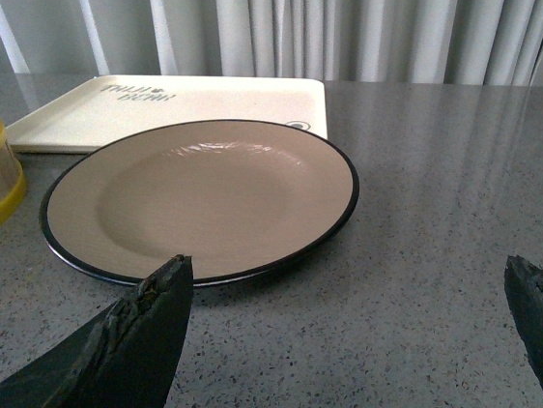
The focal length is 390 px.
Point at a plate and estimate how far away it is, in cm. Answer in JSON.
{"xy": [239, 195], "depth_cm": 33.4}
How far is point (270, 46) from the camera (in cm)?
67.5
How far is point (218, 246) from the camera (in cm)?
28.6
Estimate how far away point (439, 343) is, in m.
0.227
